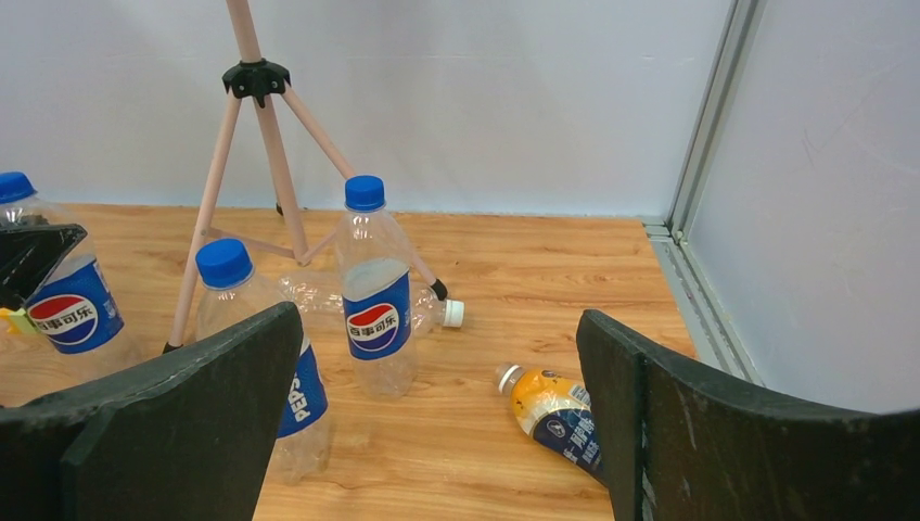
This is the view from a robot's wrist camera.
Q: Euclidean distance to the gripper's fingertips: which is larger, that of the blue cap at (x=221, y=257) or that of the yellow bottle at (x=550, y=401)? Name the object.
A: The yellow bottle.
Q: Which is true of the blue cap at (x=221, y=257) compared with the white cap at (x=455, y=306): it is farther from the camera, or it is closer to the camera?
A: Closer.
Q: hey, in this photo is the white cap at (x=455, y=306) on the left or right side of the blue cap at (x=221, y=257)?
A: Right.
